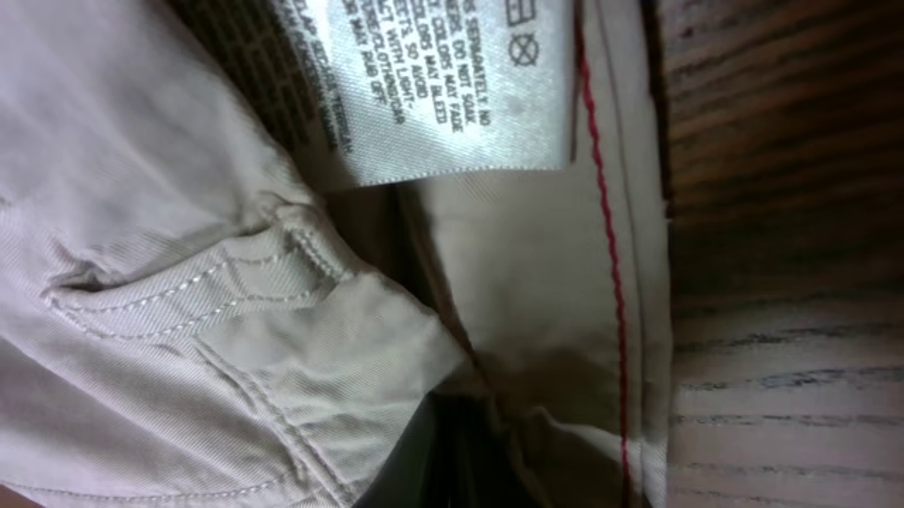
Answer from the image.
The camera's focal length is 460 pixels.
move needed by the fingertips to reach the white label, gripper frame
(in cm) Return JSON. Positive means right and down and forward. Answer: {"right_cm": -0.5, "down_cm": -6.6, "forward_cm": -1.0}
